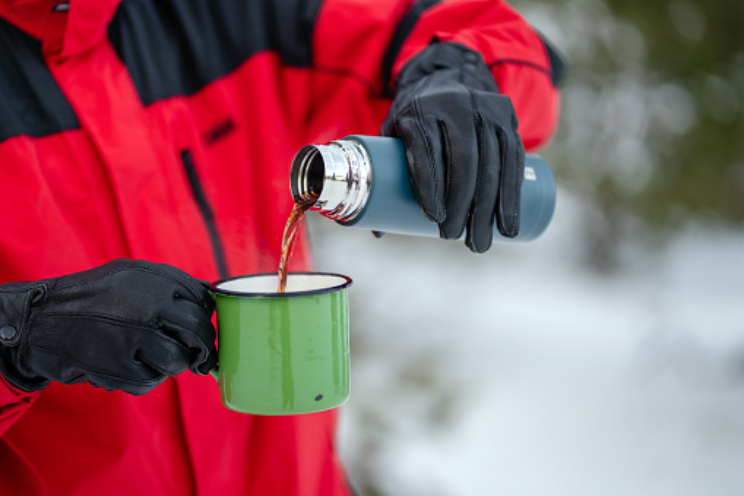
the depth at the green enamel mug located at x=282, y=343 (cm)? Answer in JSON.
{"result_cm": 58.5}
How far off is the jacket zipper located at x=205, y=212 from whoever took this picture (cm)? Answer in JSON.
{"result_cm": 73.8}
how far between the blue thermos located at x=389, y=193 and the green enamel mug located at x=282, y=343
I need it in cm. Answer in JSON.
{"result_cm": 12.9}
whats closer to the camera the spot at pixel x=509, y=49 or the blue thermos located at x=389, y=193
Answer in JSON.
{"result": "blue thermos located at x=389, y=193"}
From the camera's point of view, is the mug rim located at x=281, y=294 more than 100 centimeters away? Answer in JSON.
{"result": false}
What's the spatial distance between the jacket zipper located at x=205, y=212 and the mug rim located at x=281, y=294 (cm)? Answer in JSON.
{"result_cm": 18.4}
From the camera, how far is the spot at pixel x=474, y=220 (cm)? Answer in JSON.
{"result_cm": 64.8}
